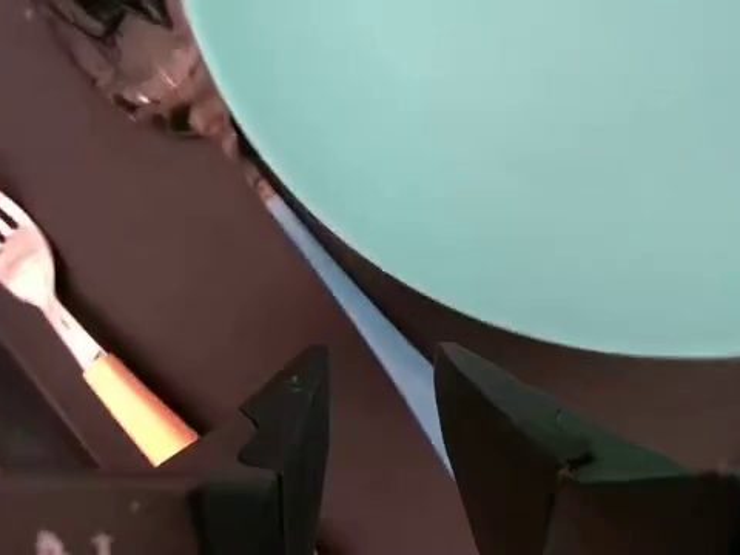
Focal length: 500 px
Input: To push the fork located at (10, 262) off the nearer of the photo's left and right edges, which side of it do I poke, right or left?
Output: Right
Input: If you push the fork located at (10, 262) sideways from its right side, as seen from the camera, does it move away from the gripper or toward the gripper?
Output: Away from the gripper
